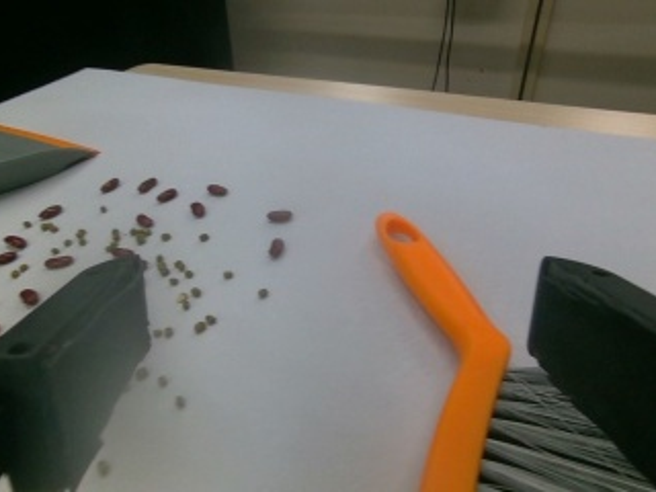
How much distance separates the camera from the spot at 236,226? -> about 284 millimeters
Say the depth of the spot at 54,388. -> about 59 millimeters
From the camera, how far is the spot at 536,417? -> about 169 millimeters
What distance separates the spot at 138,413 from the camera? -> about 181 millimeters
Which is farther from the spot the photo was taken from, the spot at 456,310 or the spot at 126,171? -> the spot at 126,171
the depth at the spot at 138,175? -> about 349 millimeters
